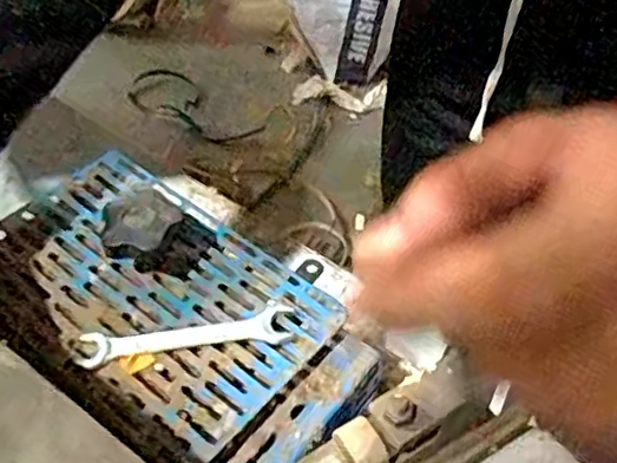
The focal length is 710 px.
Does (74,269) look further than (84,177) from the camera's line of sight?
No

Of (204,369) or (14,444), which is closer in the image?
(14,444)

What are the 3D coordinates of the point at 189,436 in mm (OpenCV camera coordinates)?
(-60, 105, 377)

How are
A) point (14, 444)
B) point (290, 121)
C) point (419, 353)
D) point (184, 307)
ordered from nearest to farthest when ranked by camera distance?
1. point (14, 444)
2. point (184, 307)
3. point (419, 353)
4. point (290, 121)

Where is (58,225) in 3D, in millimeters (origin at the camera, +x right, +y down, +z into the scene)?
(-161, -5, 478)

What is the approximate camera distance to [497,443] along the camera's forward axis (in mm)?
239

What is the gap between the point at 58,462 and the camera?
1.007ft

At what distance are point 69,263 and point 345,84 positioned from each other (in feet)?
4.76

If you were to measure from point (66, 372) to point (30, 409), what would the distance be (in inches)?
3.07

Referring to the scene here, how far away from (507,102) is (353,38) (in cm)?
125.7

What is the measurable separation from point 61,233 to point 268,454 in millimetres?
200

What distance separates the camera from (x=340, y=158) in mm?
1715

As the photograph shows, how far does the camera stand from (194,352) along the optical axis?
41.0 cm

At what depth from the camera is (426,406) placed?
1.083 ft

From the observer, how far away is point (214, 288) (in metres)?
0.44

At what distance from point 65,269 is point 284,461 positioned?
18.2 centimetres

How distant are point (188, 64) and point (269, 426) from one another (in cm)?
155.6

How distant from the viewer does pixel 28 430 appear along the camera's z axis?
31.8cm

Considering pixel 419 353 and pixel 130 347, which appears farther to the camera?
pixel 419 353

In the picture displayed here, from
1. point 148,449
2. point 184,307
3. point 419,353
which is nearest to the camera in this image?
point 148,449

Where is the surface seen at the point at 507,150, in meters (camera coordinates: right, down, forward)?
(0.058, -0.024, 0.201)

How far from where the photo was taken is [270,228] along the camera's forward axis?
5.237 feet

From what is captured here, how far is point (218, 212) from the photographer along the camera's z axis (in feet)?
2.72
